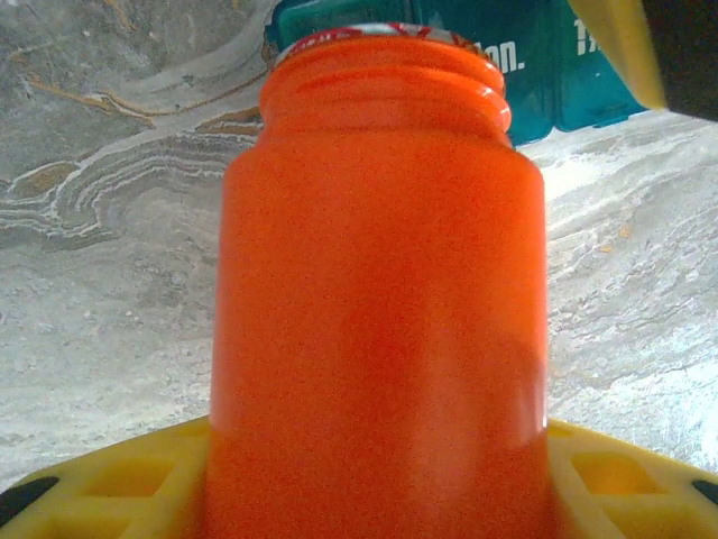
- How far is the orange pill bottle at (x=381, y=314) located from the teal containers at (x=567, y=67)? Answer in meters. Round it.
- Around 0.07 m.
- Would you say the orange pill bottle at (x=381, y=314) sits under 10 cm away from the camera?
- Yes
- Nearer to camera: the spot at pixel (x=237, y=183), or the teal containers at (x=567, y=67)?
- Going with the spot at pixel (x=237, y=183).
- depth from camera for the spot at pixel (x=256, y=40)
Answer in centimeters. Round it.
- Approximately 10 cm.
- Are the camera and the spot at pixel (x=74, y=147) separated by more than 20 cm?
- No
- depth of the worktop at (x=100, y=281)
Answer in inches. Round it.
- 5 in.
